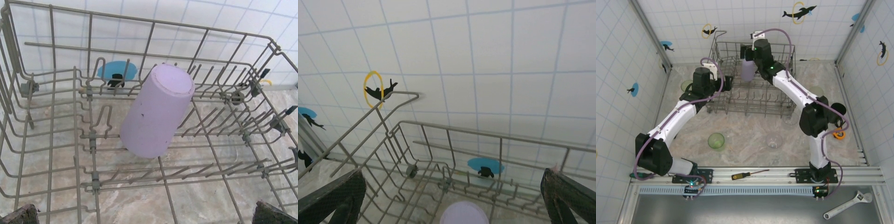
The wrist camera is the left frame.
Question: How far is it, along the gripper's heading, from the fingertips to the rack at <29, 137>? (Unit: centimetres)
Answer: around 27 centimeters

Question: What lateral correction lines the TCP up with the rack at <29, 137>? (Unit: centimetres)
Answer: left: 20 centimeters

